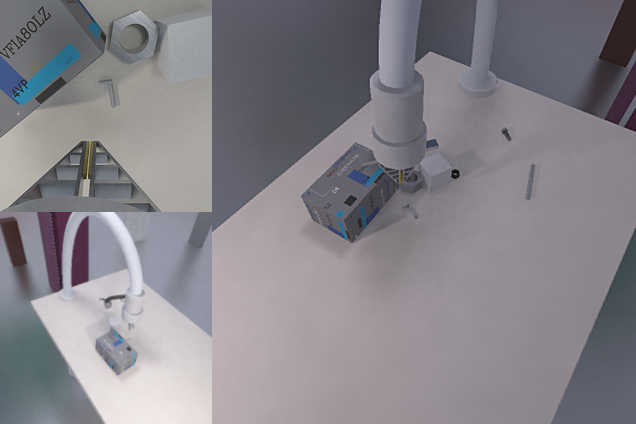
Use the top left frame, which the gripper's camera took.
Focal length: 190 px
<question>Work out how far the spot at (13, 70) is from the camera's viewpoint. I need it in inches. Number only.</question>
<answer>4.8</answer>
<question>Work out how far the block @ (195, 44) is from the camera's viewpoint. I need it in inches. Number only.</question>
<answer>5.5</answer>
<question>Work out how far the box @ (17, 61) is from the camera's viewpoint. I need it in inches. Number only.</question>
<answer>4.6</answer>
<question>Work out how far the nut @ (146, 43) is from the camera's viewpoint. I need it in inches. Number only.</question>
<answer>6.5</answer>
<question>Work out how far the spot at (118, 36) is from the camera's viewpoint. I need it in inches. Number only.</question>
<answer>6.3</answer>
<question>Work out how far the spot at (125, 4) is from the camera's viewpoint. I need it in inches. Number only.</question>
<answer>6.5</answer>
